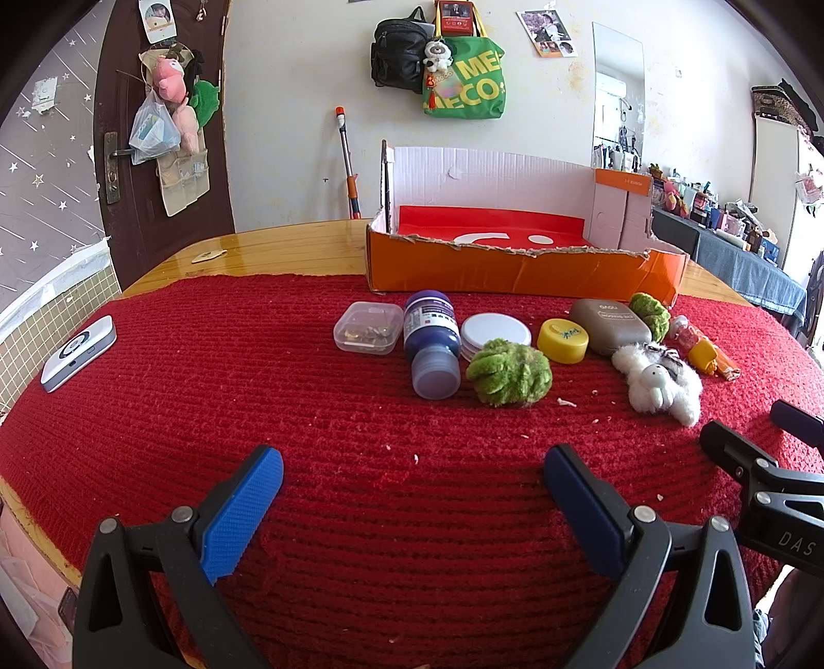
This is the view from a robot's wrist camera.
Taking depth into account, the white plush toy at (x=662, y=382) and the cardboard box at (x=624, y=261) are 10.7 centimetres apart.
Taking depth into account, the blue bottle at (x=430, y=326) and the red knitted cloth at (x=384, y=556) are 9.7 centimetres apart.
To grasp the blue bottle at (x=430, y=326), the gripper must open about 2.5 centimetres.
